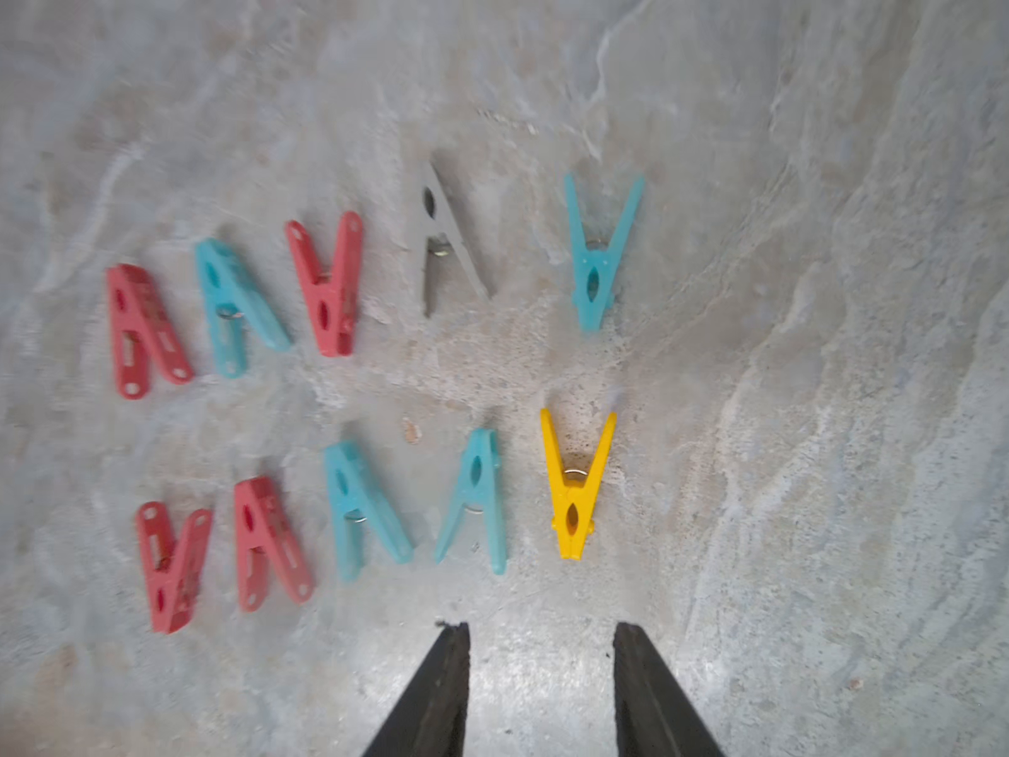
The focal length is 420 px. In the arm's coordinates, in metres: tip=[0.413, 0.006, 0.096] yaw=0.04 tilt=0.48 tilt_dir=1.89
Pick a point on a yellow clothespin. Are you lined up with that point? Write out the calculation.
Yellow clothespin: pixel (573, 485)
Where the gripper would land: (570, 538)
Offset right in the image ~ 0.001 m
Offset up in the image ~ 0.019 m
Image right, in the arm's axes = (cos(yaw), sin(yaw)) = (cos(0.04), sin(0.04)) = (0.999, 0.040)
Image up, in the arm's axes = (-sin(yaw), cos(yaw)) = (-0.040, 0.999)
Move = offset right * image right + offset up * image up = 0.001 * (0.999, 0.040) + 0.019 * (-0.040, 0.999) = (0.000, 0.019) m
Goal = tip + move = (0.413, 0.006) + (0.000, 0.019) = (0.413, 0.025) m
Distance to move = sqrt(0.000**2 + 0.019**2) = 0.019 m
Lined up (within 0.02 m)? 0.019 < 0.02, so yes
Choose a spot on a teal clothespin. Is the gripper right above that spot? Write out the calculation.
Teal clothespin: pixel (598, 255)
Where the gripper would land: (570, 538)
Offset right in the image ~ 0.010 m
Offset up in the image ~ 0.100 m
Image right, in the arm's axes = (cos(yaw), sin(yaw)) = (cos(0.04), sin(0.04)) = (0.999, 0.040)
Image up, in the arm's axes = (-sin(yaw), cos(yaw)) = (-0.040, 0.999)
Move = offset right * image right + offset up * image up = 0.010 * (0.999, 0.040) + 0.100 * (-0.040, 0.999) = (0.006, 0.100) m
Goal = tip + move = (0.413, 0.006) + (0.006, 0.100) = (0.419, 0.106) m
Distance to move = sqrt(0.006**2 + 0.100**2) = 0.100 m
Lined up (within 0.02 m)? 0.100 >= 0.02, so no
